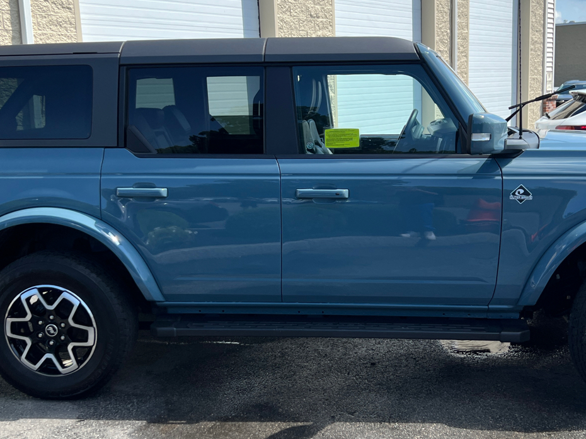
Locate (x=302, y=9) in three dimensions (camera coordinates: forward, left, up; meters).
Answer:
(11.39, -0.17, 3.50)

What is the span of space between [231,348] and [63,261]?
146 cm

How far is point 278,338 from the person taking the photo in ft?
15.1

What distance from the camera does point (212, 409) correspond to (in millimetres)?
3890

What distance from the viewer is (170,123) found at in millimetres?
3826

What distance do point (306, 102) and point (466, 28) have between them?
12.7 metres

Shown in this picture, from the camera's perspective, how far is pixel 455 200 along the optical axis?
353 centimetres

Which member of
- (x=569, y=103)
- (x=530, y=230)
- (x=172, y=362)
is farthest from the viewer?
(x=569, y=103)

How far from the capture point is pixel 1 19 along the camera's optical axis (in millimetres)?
7877

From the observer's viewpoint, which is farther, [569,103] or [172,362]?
[569,103]

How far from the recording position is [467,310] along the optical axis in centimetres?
372

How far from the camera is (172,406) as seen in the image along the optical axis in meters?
3.96

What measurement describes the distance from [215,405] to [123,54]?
6.74 feet

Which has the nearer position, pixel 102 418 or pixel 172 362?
pixel 102 418

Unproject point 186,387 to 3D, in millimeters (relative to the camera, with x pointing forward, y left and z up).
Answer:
(4215, 651, -1031)

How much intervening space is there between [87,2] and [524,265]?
7.18 m

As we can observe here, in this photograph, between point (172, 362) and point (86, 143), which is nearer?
point (86, 143)

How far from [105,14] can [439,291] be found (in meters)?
6.98

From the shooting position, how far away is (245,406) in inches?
154

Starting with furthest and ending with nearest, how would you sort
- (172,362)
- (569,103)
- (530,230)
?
1. (569,103)
2. (172,362)
3. (530,230)

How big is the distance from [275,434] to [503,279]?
146 centimetres

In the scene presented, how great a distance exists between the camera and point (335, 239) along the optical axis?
12.0 feet

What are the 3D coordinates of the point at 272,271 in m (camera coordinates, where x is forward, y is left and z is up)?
(3.75, 0.11, -0.29)
